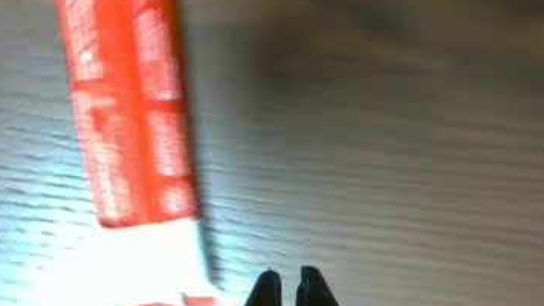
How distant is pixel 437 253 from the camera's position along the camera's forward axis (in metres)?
0.156

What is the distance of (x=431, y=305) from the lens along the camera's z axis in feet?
0.524

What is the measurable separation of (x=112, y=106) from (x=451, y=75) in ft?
0.324

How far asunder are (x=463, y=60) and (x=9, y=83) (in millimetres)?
130

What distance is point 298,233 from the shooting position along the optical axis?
5.98 inches

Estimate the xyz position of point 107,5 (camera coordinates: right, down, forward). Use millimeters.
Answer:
(-45, -40, 135)

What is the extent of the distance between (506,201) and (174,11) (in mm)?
115

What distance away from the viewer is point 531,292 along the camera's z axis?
161 mm

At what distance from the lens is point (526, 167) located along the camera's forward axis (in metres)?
0.152

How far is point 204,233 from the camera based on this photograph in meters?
0.150

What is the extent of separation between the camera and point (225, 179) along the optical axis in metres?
0.147

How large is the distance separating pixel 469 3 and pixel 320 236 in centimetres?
8.2

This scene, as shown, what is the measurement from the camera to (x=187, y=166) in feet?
0.478

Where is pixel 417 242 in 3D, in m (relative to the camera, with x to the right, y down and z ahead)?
(0.046, 0.028, 0.155)

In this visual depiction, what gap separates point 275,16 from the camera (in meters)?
0.138

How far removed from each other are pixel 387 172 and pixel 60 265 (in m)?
0.102

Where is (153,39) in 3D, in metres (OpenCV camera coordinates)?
(-0.033, -0.032, 0.137)

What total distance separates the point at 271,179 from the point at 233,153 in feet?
0.045
